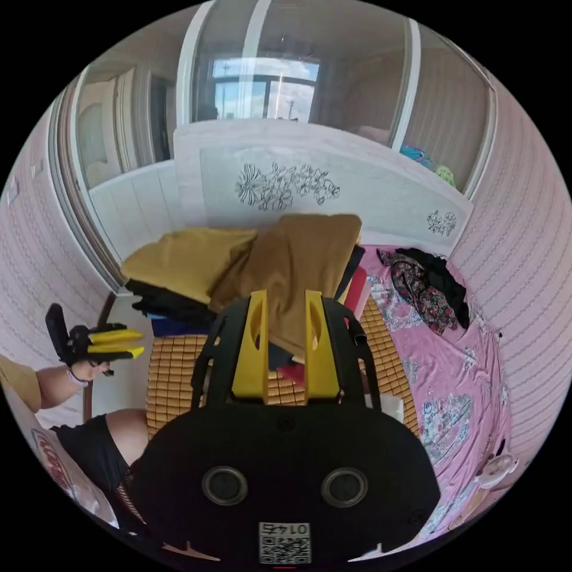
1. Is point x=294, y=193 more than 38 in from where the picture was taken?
no
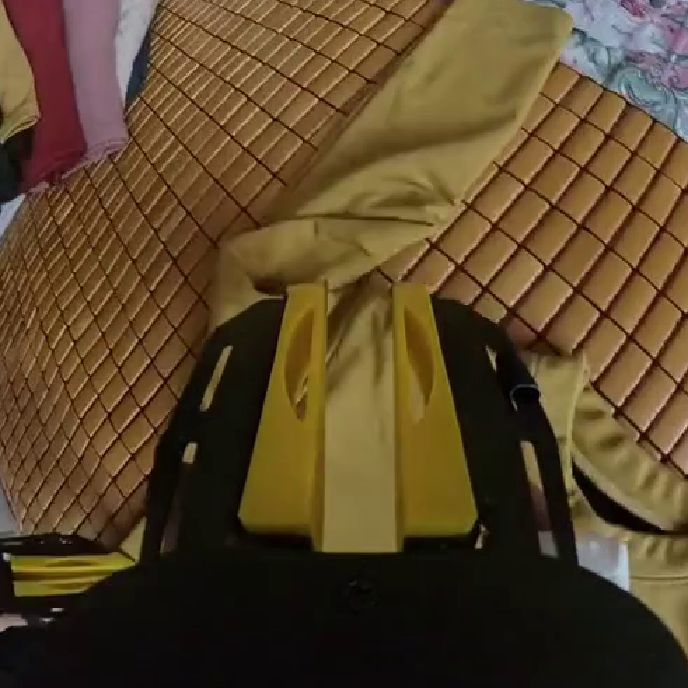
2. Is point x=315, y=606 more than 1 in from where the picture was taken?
yes
